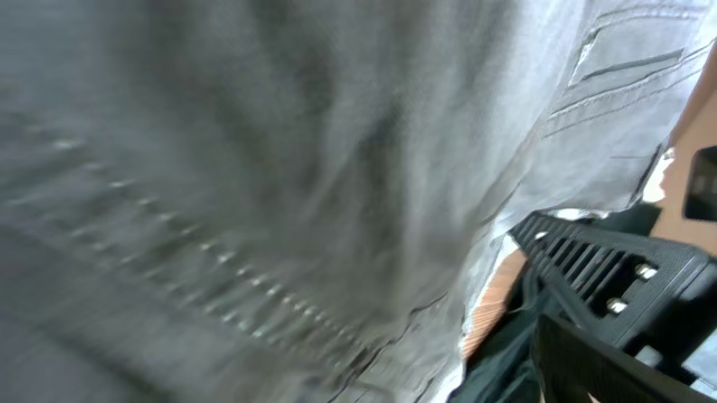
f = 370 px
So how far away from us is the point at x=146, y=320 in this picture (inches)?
About 3.3 inches
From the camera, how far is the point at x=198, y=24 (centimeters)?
About 6.7 centimeters
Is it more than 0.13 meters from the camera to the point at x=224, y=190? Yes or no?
No
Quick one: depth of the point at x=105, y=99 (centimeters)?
About 6.3 centimeters
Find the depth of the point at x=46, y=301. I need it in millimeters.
About 68 millimeters
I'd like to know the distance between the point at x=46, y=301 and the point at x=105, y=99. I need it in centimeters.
About 4.0 centimeters
